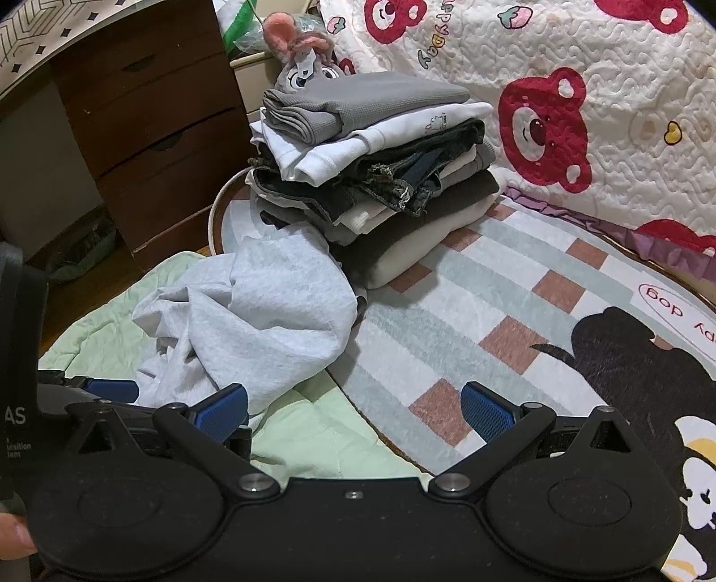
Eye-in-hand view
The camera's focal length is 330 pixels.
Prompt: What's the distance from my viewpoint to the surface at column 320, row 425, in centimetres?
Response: Depth: 29.5 centimetres.

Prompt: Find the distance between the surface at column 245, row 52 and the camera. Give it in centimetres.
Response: The depth is 68.1 centimetres.

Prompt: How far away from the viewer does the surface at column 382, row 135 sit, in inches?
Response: About 13.1 inches.

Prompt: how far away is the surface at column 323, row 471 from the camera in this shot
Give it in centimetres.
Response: 26.6 centimetres or so.

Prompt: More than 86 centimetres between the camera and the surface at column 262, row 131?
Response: No.

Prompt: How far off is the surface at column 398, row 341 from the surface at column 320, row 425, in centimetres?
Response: The distance is about 15.4 centimetres.

